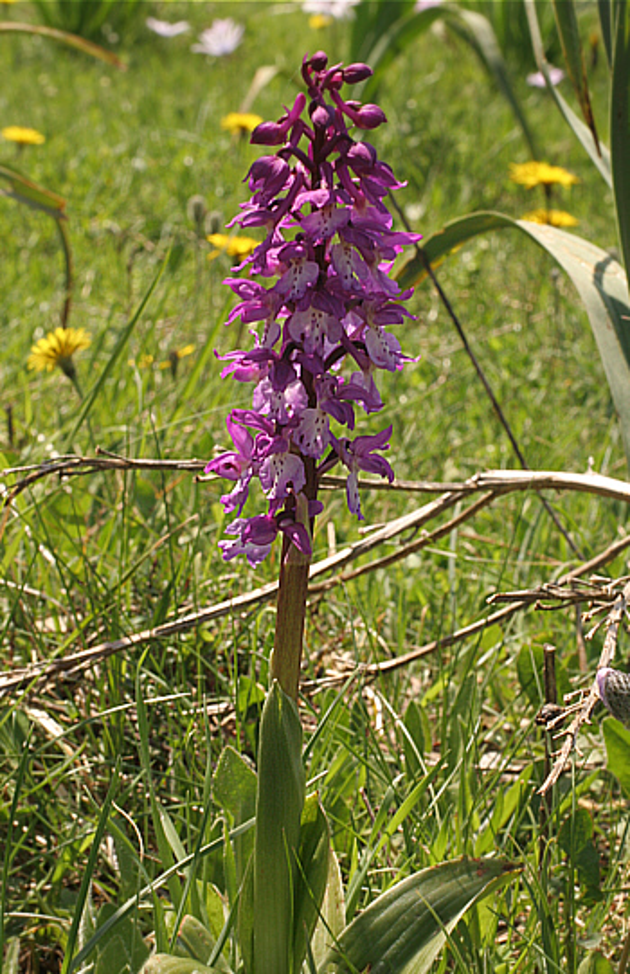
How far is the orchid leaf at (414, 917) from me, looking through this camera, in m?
0.332 m.
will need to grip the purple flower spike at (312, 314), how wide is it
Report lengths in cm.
4.0 cm.
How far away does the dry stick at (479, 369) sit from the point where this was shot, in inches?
18.8 in.
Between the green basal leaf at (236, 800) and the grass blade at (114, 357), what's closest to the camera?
The green basal leaf.
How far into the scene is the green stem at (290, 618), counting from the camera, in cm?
31.8 cm.
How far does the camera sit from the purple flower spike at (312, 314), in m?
0.307 m.
